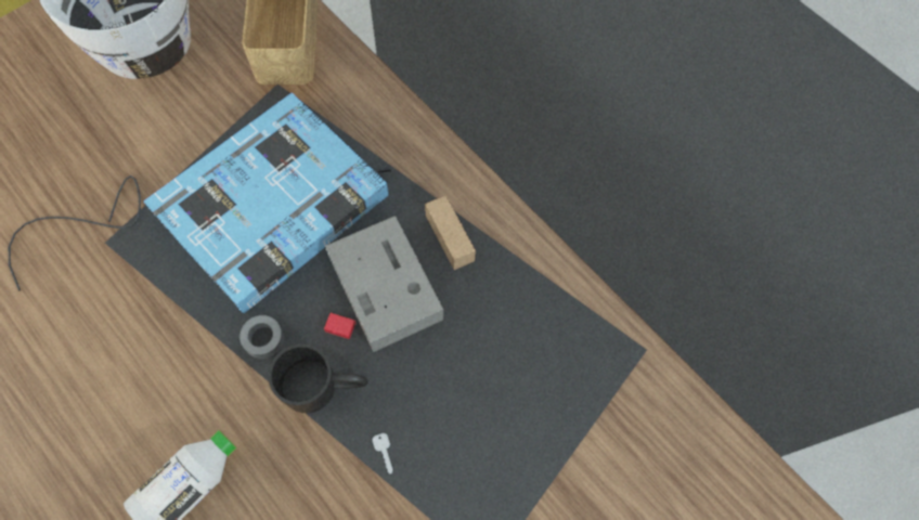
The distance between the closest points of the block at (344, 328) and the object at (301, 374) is 3.8 cm.
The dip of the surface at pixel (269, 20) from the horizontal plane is 0°.
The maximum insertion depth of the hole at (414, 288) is 0.9 cm.
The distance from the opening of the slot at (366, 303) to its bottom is 0.8 cm.
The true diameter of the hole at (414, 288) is 1.7 cm.
